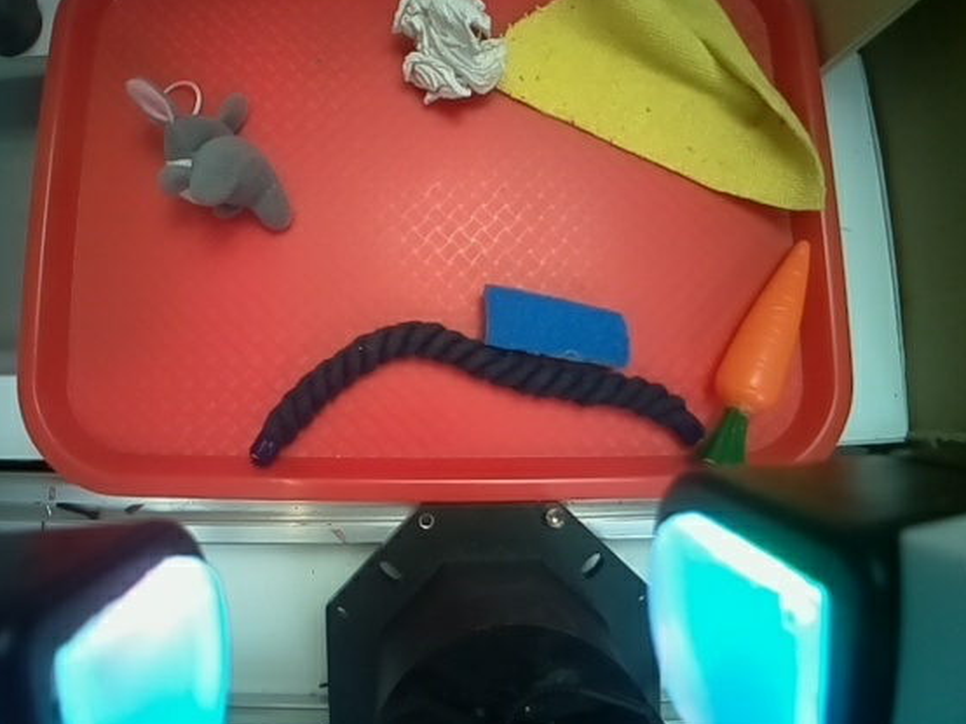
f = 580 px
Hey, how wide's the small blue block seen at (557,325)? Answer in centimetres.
2.7 cm
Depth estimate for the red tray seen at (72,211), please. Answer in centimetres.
29.2 cm
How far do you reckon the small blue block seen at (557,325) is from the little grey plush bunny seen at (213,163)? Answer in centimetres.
17.4 cm
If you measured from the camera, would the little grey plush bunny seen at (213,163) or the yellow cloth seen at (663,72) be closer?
the little grey plush bunny
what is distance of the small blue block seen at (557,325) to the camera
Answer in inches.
10.8 in
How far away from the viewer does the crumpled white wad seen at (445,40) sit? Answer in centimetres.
27.6 cm
